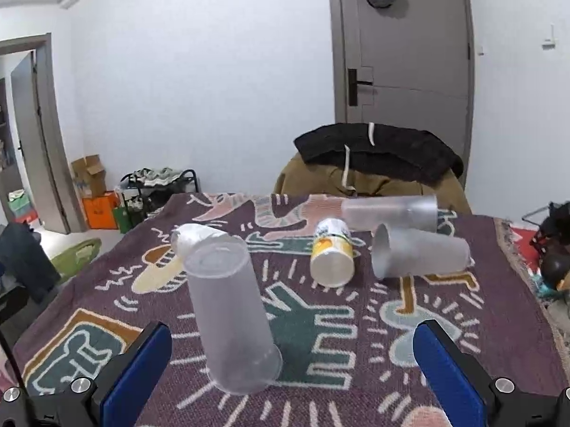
> Relative to the frosted cup near (244, 359), does the white-wrapped cup near (333, 265) belong to the foreground or the background of the shot?
The background
> Which direction, as seen by the camera, would carry the white-wrapped cup near (333, 265) toward the frosted cup near (244, 359) rather than away from it: left or right?
Left
> After mirroring the image top-to-bottom, which would appear higher, the frosted cup near (244, 359) or the white-wrapped cup near (333, 265)?
The frosted cup
> Which side edge of the image does the frosted cup near (244, 359) fail to be nearer to than the white-wrapped cup near (333, 265), right or left?
Right
> Flicking between left and right images of a stereo camera here, which would appear to jump less: the white-wrapped cup near (333, 265) or the frosted cup near (244, 359)?
The white-wrapped cup
